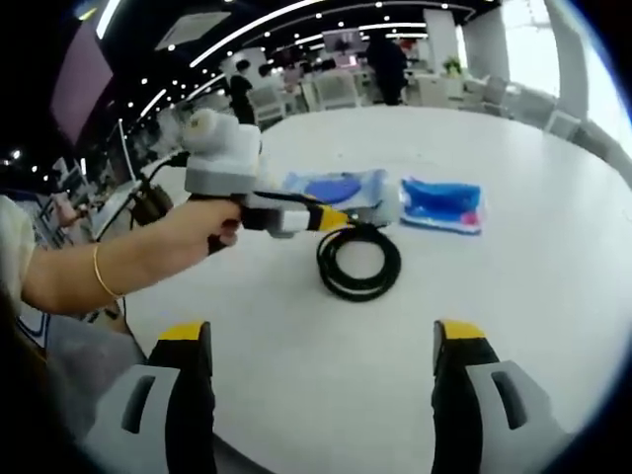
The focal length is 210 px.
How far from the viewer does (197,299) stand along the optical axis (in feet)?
0.922

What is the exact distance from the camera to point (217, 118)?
13.4cm

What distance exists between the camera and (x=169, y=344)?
0.067 metres

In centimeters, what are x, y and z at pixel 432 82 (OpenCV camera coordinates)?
(147.4, -198.6, 191.9)

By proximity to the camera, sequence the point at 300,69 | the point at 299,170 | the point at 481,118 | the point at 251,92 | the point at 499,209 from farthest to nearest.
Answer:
the point at 300,69
the point at 251,92
the point at 481,118
the point at 299,170
the point at 499,209

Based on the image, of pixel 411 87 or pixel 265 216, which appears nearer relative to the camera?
pixel 265 216

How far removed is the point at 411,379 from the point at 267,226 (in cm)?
20.7

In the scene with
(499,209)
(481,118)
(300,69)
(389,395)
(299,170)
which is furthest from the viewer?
(300,69)

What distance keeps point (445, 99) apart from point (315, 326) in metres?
3.124

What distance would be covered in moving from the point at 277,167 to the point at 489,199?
50.9 cm

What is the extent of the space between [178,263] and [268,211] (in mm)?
97

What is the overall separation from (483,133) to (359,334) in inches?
28.16

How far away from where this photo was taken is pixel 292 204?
8.13 inches

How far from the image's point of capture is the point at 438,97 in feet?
6.656

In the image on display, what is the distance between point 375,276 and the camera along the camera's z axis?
23.9 cm

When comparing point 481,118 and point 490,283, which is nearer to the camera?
point 490,283

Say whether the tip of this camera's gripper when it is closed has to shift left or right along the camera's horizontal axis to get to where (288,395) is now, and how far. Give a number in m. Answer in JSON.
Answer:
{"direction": "left", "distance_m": 0.043}

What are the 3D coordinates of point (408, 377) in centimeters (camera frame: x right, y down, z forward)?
(8.4, 13.8, 15.2)

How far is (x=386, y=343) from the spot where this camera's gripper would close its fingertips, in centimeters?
9.8

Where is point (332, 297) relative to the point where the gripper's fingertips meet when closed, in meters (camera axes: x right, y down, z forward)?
(0.003, 0.021, 0.112)

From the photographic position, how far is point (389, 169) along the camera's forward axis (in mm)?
410

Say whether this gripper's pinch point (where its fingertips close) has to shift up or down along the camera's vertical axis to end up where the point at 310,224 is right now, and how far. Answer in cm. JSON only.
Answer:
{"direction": "up", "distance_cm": 6.4}

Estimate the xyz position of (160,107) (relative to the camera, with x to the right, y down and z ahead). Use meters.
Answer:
(-4.069, -3.227, 3.421)

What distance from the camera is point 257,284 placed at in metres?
0.279

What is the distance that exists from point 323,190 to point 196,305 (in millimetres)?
299

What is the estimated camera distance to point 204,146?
5.52 inches

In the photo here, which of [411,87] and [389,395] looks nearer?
[389,395]
